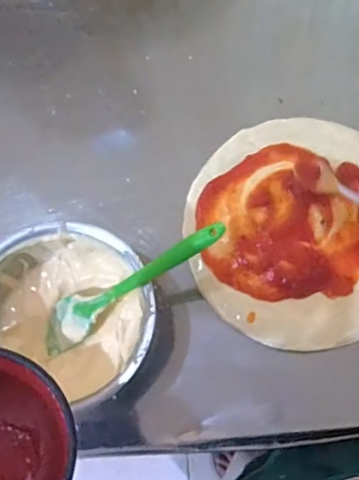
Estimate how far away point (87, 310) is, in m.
0.518
